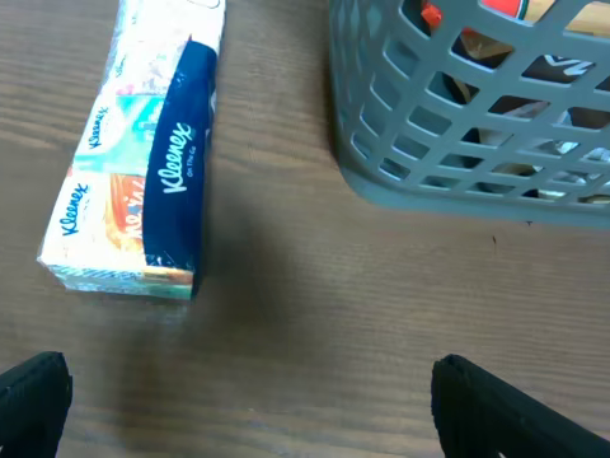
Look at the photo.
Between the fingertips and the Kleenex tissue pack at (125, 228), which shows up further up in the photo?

In the photo, the Kleenex tissue pack at (125, 228) appears further up.

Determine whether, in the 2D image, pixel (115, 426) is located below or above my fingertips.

In the 2D image, pixel (115, 426) is below the fingertips.

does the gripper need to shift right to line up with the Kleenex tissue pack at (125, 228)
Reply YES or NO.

NO

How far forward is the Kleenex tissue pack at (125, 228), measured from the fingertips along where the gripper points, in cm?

11.2 cm in the pointing direction.

